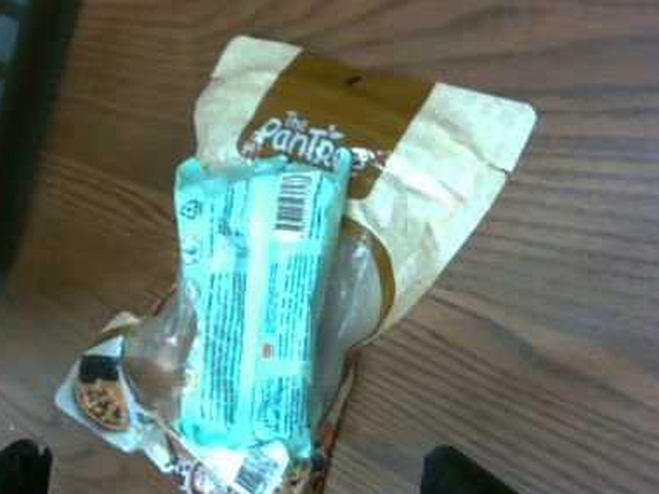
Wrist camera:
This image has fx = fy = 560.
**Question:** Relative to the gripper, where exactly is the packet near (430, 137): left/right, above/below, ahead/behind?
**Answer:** 0.073 metres right, 0.024 metres up, 0.161 metres forward

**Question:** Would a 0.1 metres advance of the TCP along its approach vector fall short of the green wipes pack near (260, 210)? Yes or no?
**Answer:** yes

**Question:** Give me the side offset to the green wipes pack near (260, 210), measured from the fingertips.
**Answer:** 0.004 metres right

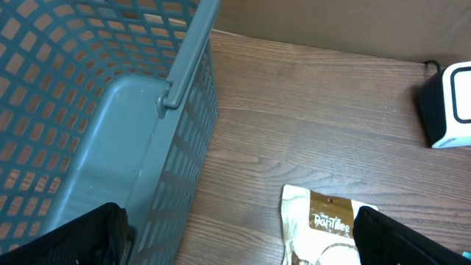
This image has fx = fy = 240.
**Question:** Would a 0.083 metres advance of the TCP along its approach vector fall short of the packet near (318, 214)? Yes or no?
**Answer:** yes

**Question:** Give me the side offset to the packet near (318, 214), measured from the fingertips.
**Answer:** 0.126 metres right

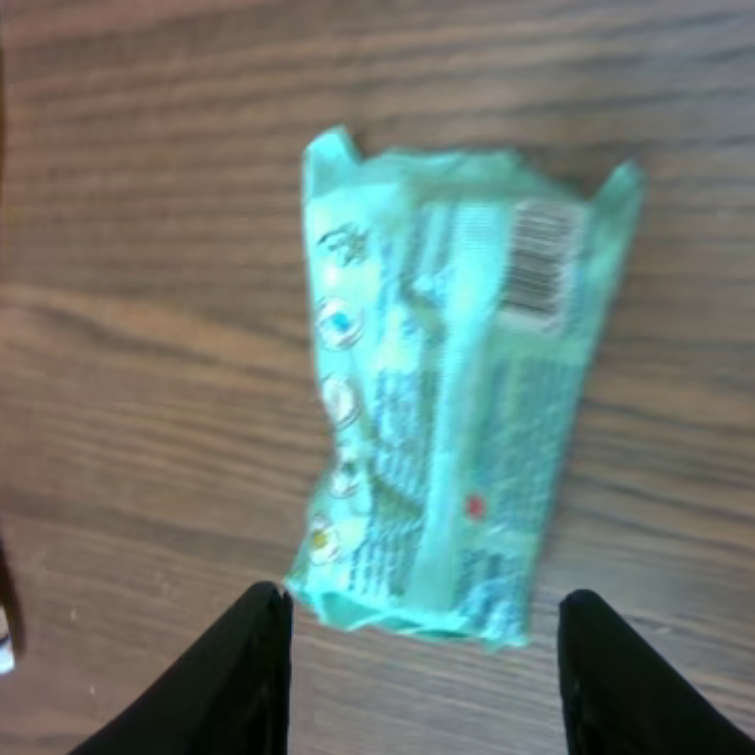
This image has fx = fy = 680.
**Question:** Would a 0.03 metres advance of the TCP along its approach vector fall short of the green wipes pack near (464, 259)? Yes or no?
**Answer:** yes

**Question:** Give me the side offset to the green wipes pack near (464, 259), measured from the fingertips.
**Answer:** 0.004 metres right

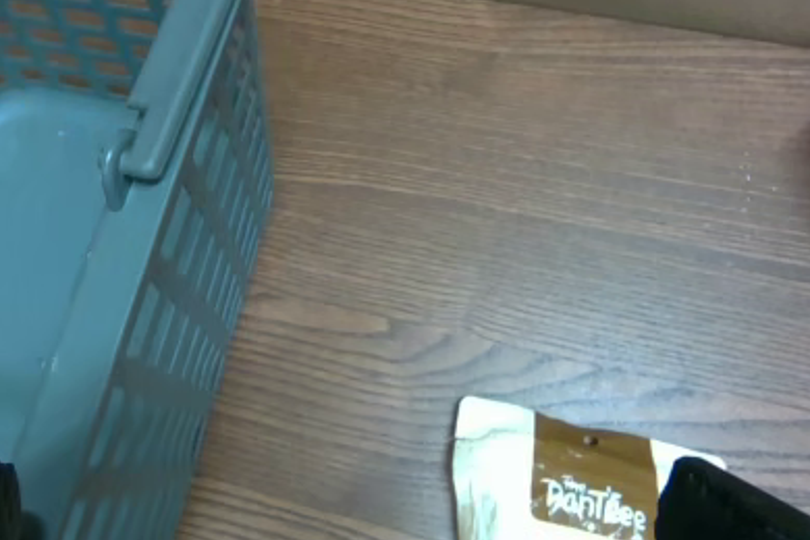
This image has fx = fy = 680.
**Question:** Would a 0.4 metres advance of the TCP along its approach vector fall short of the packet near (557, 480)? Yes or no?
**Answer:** no

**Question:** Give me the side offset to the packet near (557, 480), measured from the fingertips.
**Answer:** 0.126 metres right

